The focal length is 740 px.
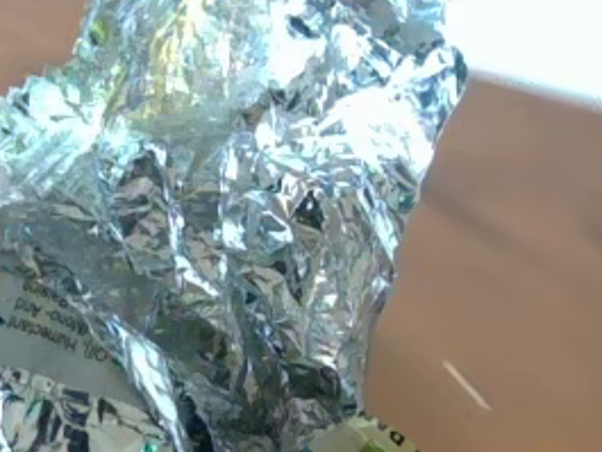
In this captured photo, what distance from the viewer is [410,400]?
0.314m

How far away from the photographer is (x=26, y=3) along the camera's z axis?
38.3 cm

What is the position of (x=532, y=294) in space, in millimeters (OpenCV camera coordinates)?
(106, 33, 366)

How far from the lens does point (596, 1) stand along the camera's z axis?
0.417 meters

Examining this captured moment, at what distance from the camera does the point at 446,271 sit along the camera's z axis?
1.178 ft

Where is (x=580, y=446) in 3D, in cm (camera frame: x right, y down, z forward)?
(11.5, 9.3, 32.6)

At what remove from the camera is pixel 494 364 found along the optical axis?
0.336 m

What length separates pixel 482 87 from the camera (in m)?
0.443

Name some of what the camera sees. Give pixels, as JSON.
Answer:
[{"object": "yellow-green snack packet", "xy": [198, 221]}]

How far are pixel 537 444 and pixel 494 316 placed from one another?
59 millimetres

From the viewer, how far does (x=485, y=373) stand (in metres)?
0.333

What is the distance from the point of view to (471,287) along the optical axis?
358 millimetres
